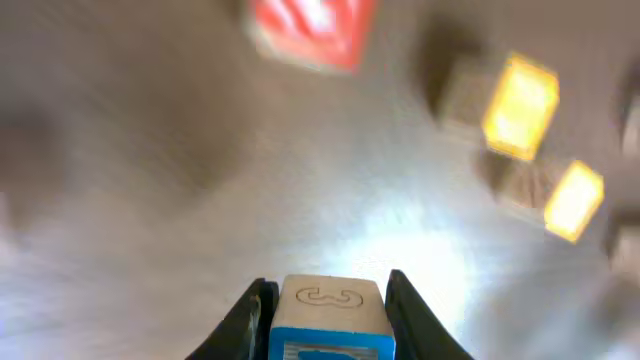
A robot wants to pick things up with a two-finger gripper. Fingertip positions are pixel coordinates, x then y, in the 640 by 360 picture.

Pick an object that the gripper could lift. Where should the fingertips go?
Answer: [[458, 171], [503, 39]]

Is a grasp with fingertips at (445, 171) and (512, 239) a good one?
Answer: No

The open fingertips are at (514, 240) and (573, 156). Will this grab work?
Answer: Yes

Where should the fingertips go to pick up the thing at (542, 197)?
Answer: [[507, 247], [569, 132]]

